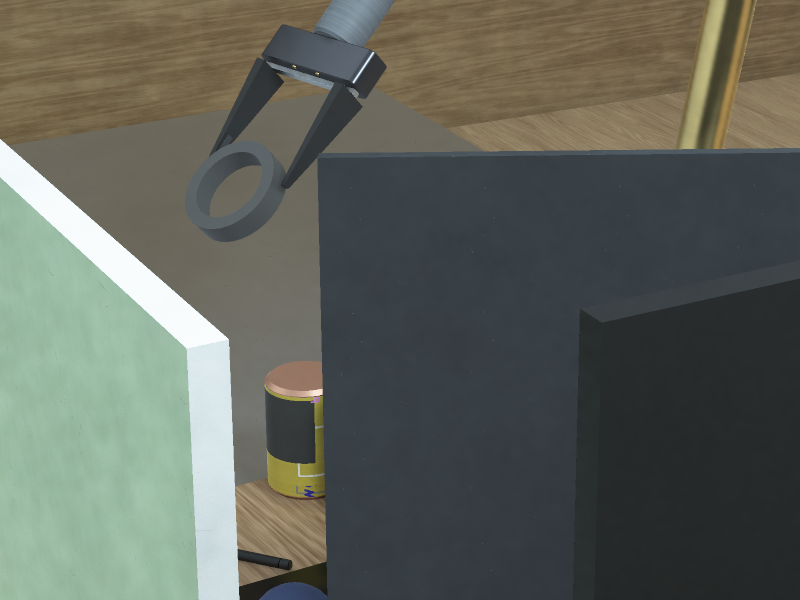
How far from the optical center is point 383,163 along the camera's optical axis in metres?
1.585

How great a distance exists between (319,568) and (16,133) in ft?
9.306

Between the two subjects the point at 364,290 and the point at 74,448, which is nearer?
the point at 74,448

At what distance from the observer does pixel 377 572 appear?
1709 millimetres

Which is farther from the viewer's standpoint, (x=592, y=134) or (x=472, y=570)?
(x=592, y=134)

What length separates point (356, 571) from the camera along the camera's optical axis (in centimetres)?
170.8

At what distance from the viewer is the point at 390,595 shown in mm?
1716

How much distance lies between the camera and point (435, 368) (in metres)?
1.645

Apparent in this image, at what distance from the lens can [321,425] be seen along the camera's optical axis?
2.071 m

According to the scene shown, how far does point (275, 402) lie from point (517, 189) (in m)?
0.542

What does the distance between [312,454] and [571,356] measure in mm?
491

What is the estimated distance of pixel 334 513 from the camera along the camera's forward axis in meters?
1.689

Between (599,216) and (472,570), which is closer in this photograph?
(599,216)

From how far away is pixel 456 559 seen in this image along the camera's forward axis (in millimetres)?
1705

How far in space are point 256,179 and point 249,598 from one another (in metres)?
1.073

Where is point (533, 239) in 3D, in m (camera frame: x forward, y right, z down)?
(1.608, 0.093, -0.042)

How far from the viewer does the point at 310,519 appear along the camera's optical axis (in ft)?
6.779

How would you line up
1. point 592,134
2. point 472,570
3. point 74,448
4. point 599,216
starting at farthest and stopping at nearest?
point 592,134 → point 472,570 → point 599,216 → point 74,448

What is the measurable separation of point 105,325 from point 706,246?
0.630 metres

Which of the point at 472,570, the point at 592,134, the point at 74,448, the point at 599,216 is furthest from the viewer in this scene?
the point at 592,134

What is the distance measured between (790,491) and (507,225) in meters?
0.452

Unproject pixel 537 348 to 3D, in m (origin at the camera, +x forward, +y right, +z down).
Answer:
(1.640, 0.098, 0.035)

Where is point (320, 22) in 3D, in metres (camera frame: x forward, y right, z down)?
(2.280, -0.079, -0.276)
